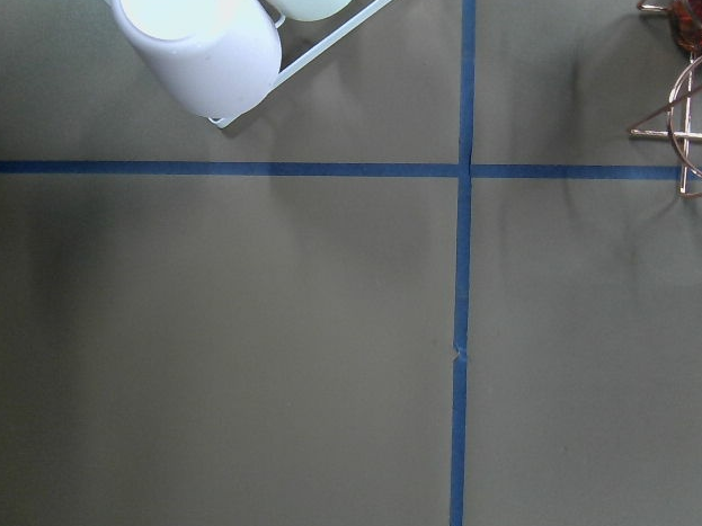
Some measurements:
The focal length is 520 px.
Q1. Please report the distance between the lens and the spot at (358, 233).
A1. About 39.0 centimeters from the camera.

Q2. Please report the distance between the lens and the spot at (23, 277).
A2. About 40.6 centimeters from the camera.

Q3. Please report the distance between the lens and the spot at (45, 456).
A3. About 40.7 centimeters from the camera.

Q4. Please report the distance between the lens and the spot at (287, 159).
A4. About 39.3 centimeters from the camera.

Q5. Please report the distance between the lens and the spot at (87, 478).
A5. About 40.5 centimeters from the camera.

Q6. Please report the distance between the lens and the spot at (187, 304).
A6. About 39.9 centimeters from the camera.

